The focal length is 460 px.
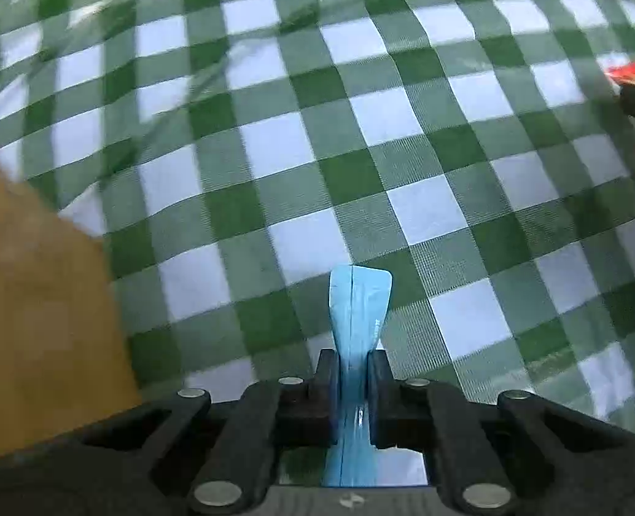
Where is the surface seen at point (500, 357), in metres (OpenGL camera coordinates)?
(0.083, -0.046, -0.193)

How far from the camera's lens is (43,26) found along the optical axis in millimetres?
256

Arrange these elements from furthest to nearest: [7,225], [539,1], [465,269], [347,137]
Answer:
[539,1]
[347,137]
[465,269]
[7,225]

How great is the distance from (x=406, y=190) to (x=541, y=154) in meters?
0.08

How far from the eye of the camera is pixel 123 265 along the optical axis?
0.21 meters

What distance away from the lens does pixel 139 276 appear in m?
0.21

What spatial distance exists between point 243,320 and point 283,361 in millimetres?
26

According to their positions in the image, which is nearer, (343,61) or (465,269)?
(465,269)

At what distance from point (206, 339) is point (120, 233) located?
0.07 metres

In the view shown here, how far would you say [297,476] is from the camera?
178mm

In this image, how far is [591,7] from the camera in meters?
0.25

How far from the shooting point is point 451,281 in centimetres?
20.5

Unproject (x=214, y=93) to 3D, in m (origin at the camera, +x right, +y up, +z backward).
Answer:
(-0.058, 0.090, -0.237)

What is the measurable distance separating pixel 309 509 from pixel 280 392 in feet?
0.15

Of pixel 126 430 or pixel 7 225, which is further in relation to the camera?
pixel 7 225

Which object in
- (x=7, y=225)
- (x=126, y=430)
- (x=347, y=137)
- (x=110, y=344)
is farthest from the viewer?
(x=347, y=137)

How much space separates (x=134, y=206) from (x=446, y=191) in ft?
0.52

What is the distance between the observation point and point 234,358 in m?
0.20

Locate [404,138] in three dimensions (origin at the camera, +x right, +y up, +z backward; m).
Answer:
(0.044, 0.062, -0.227)

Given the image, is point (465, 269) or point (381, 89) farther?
point (381, 89)

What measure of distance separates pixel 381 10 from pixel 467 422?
252 millimetres

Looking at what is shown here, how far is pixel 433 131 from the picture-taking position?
22.8 centimetres

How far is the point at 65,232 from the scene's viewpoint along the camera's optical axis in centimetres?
17.7
